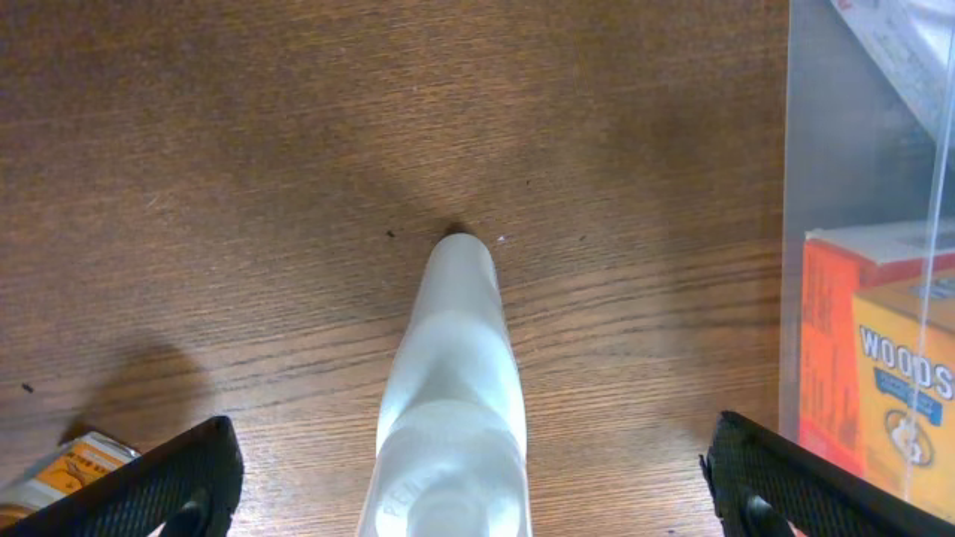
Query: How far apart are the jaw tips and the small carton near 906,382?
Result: Around 13.1 cm.
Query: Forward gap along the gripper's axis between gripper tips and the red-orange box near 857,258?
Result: Around 7.5 cm.
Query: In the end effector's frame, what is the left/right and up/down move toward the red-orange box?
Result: 12.7 cm to the right and 0.5 cm up.
